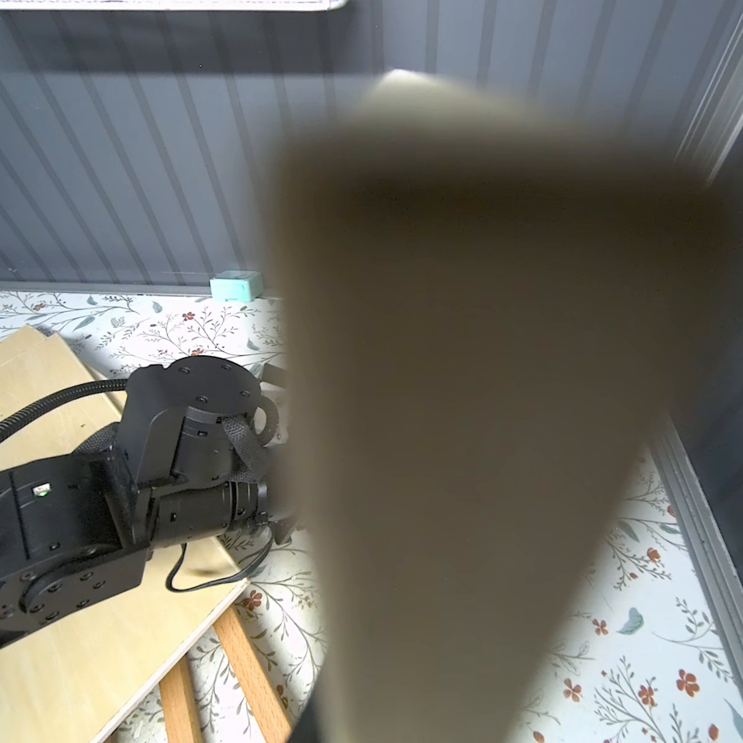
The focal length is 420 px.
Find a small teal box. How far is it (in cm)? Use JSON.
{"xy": [236, 285], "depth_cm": 60.8}
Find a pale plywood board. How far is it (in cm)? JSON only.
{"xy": [59, 687], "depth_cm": 28.9}
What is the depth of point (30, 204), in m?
0.591
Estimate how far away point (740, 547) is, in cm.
42.1
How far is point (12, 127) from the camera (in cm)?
51.6
